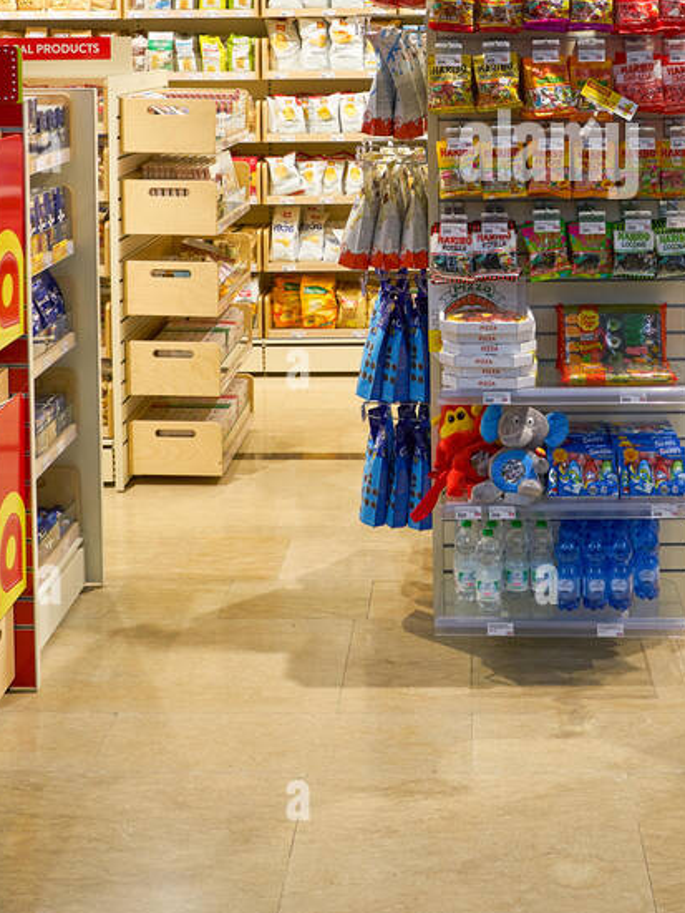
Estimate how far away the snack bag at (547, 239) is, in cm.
536.7
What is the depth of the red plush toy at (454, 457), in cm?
535.5
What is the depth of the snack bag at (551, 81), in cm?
527.0
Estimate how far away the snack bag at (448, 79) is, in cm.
530.5
